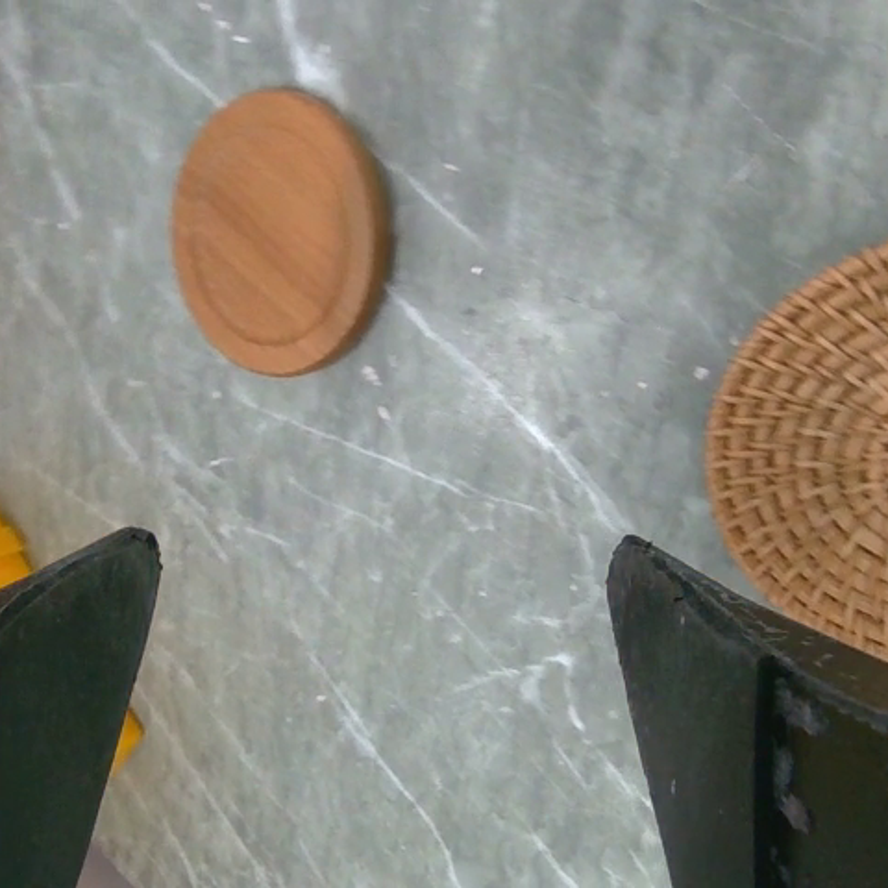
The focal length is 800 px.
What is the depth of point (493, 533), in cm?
24.1
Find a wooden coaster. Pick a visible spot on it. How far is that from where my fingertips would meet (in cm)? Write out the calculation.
Where the fingertips would meet: at (377, 543), depth ≈ 14.9 cm
Wooden coaster: at (282, 230), depth ≈ 25.4 cm
Ahead = object depth − fingertip depth = 25.4 − 14.9 = 10.5 cm
Right of the fingertips ≈ -3.5 cm
Down from the fingertips ≈ -8.7 cm
Straight-line distance = √(ahead² + right² + down²) = √(10.5² + (-3.5)² + (-8.7)²) = 14.1 cm
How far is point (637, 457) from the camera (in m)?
0.212
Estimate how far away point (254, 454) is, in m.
0.290
